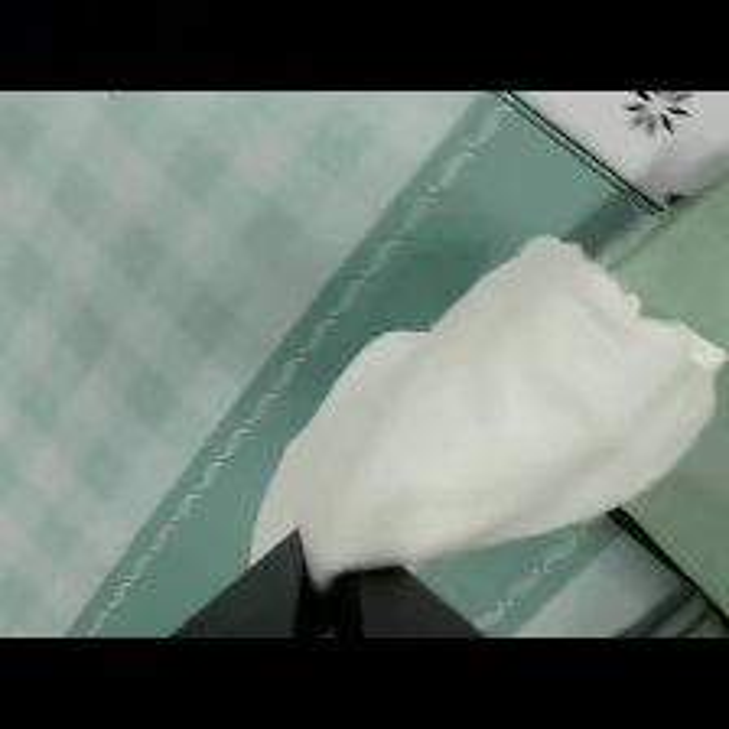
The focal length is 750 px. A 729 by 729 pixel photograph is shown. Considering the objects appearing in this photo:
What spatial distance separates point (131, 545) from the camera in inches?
24.63

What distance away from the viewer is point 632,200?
18.45 inches

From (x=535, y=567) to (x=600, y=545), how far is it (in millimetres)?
45

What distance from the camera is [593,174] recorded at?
1.557 feet

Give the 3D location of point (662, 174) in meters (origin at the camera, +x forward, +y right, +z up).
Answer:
(0.461, 0.213, 0.142)

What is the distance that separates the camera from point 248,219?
1.874 ft

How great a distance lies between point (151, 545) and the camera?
0.618 m

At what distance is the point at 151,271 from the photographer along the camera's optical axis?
1.979 feet

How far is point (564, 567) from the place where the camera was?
0.503 m

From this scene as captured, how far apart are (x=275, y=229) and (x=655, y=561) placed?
0.353 meters

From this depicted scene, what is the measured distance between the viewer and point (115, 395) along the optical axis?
0.619 meters

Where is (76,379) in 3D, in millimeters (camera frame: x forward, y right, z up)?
(628, -202, 22)

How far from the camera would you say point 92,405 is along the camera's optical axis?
62.6 cm

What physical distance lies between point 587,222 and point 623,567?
0.741ft

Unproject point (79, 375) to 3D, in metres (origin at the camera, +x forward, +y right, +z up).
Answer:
(0.627, -0.199, 0.025)
